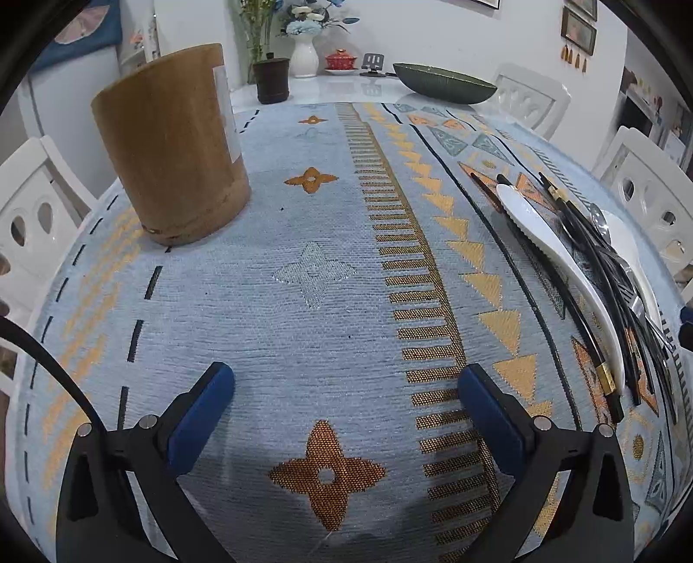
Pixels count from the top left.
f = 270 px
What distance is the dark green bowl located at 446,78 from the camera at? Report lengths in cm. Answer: Relative to the camera, the dark green bowl located at 446,78 sits at a depth of 38.9 centimetres.
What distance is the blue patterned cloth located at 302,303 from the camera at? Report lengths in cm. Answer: Relative to the camera, the blue patterned cloth located at 302,303 sits at a depth of 14.1 centimetres.
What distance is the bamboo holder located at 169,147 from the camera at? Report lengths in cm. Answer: Relative to the camera, the bamboo holder located at 169,147 sits at a depth of 10.5 centimetres.
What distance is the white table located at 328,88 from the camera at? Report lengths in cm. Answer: Relative to the camera, the white table located at 328,88 sits at a depth of 53.7 centimetres.
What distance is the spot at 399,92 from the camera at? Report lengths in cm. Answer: Relative to the camera, the spot at 399,92 sits at a depth of 51.7 centimetres.
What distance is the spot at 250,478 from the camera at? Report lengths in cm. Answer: Relative to the camera, the spot at 250,478 sits at a depth of 8.7 centimetres.
